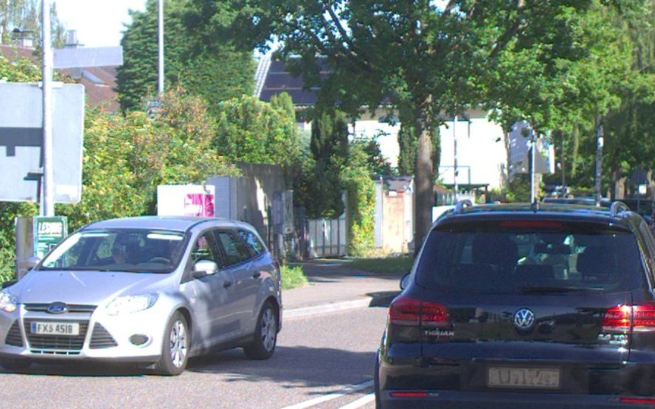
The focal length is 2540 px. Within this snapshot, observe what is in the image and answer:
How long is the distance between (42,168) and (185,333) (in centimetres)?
1628

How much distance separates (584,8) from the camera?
60.8m

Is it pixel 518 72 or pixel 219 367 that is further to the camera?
pixel 518 72

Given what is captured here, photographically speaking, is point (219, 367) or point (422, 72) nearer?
point (219, 367)

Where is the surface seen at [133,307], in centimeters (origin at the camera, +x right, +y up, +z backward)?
(-180, -95, -2350)

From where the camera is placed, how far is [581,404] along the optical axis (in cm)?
1406

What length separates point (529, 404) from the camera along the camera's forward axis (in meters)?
14.2

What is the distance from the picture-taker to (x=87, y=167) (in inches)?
1364

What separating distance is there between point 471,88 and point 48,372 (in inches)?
1456

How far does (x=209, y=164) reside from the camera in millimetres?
47975

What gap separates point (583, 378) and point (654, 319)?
20.2 inches

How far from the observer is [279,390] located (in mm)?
21403

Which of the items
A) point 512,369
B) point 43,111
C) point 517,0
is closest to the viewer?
point 512,369

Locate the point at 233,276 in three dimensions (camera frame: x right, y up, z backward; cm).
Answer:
(-90, -68, -2423)

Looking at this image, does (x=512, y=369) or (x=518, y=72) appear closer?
(x=512, y=369)

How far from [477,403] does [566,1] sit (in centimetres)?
4639

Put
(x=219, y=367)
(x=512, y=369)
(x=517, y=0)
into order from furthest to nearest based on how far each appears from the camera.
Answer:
(x=517, y=0)
(x=219, y=367)
(x=512, y=369)

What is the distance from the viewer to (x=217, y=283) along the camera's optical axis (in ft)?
78.1

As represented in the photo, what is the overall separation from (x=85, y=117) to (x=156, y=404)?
50.7 feet

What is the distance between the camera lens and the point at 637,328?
14.2m

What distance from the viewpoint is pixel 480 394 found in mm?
14187

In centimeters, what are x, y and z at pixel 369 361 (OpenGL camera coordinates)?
(42, -155, -2530)

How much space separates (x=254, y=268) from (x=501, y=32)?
113 ft
